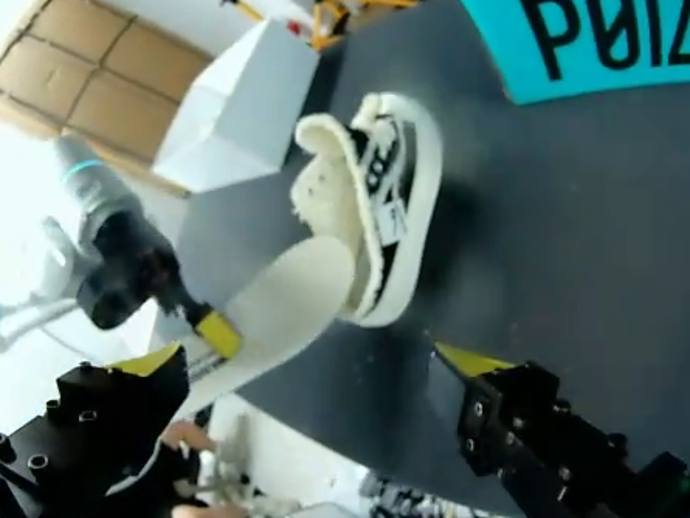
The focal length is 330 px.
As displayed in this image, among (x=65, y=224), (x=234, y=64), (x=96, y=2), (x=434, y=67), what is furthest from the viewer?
(x=96, y=2)

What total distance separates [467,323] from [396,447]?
5.19 inches

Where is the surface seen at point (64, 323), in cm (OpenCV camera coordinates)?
(-127.8, 33.2, 109.2)

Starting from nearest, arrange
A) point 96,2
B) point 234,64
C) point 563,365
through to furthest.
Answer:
1. point 563,365
2. point 234,64
3. point 96,2

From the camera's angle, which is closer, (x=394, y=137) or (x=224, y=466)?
(x=394, y=137)

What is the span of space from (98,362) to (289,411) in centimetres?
143.4

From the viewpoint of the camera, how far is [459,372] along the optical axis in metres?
0.085

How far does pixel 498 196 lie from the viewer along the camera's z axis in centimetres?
28.2

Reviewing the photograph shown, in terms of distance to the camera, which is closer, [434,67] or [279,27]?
[434,67]

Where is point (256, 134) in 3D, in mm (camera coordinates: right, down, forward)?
(-144, -206, 503)

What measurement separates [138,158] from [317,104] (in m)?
1.140

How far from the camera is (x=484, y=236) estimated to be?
28.2 cm

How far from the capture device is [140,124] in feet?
4.014

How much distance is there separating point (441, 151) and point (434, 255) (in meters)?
0.111

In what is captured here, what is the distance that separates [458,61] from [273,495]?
167.6 centimetres

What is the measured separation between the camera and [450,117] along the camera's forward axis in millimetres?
342

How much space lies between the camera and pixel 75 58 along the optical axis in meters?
0.927

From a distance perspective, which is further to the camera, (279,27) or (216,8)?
(216,8)

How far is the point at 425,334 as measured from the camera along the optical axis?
0.959 feet

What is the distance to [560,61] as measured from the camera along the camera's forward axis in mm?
208

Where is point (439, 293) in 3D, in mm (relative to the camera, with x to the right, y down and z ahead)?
(88, 33, 296)

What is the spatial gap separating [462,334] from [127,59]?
176.6cm

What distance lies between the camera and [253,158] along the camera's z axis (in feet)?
1.687
